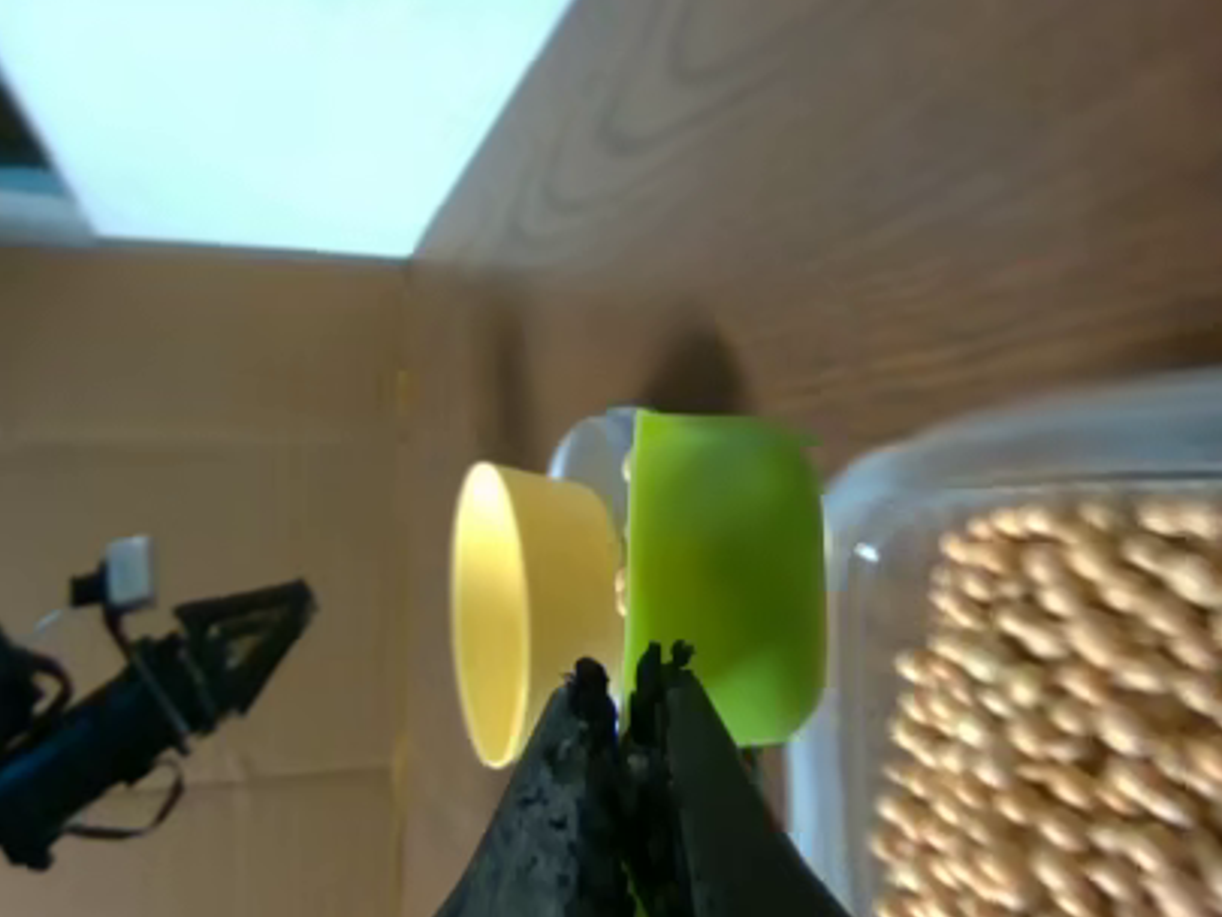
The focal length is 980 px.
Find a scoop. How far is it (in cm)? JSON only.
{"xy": [719, 568], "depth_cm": 11.3}
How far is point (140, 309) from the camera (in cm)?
109.6
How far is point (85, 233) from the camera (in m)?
1.08
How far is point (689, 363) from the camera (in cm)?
41.4
